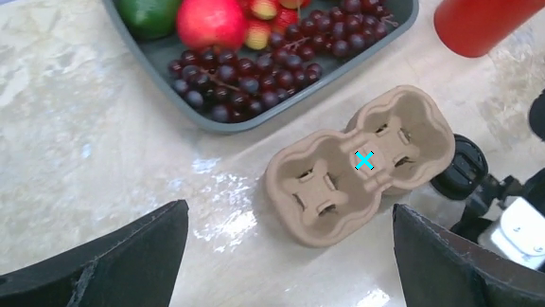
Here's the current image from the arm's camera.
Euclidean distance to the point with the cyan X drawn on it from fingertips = 242 millimetres
